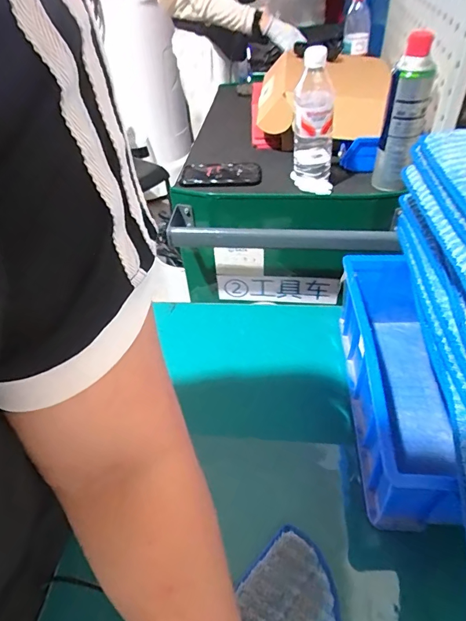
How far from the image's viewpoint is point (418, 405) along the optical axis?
55.5cm

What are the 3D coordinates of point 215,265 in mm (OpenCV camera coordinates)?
(-37, -96, 857)

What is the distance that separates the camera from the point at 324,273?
83.8cm

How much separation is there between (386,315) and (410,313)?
1.46 inches

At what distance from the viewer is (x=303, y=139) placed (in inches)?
27.44

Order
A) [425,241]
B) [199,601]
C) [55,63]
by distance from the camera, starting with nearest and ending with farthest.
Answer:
1. [55,63]
2. [199,601]
3. [425,241]

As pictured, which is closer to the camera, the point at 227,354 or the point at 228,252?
the point at 227,354

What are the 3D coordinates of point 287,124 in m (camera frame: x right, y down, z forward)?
(0.110, -0.373, 0.818)

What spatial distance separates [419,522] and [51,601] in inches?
15.58

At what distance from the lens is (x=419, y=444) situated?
1.678 ft

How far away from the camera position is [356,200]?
2.370 ft

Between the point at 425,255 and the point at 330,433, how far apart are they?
0.264 m

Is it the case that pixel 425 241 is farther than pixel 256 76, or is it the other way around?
pixel 256 76

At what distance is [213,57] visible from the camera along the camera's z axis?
4.385ft

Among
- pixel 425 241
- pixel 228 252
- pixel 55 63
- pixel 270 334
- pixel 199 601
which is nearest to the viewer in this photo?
pixel 55 63

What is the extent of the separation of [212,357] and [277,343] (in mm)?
108

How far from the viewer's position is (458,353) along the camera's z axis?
426mm

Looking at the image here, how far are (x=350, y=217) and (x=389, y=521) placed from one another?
482 mm

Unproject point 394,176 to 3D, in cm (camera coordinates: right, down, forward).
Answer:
(28.7, -23.8, 72.3)

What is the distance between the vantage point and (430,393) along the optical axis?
56.6cm

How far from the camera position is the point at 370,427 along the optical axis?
0.518m

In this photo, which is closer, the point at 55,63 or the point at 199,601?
the point at 55,63

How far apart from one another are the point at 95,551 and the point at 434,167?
497 mm
